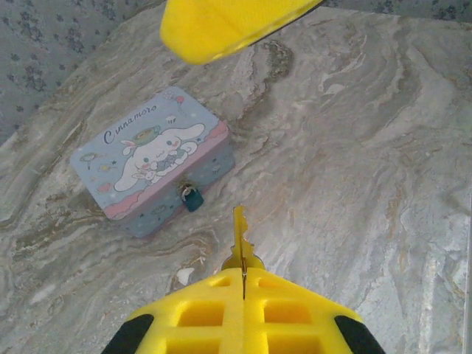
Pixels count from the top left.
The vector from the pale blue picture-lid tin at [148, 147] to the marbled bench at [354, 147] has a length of 279 millimetres.
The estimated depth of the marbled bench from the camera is 408 millimetres.
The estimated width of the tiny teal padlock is 25 millimetres.
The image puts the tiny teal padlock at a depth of 370 millimetres.
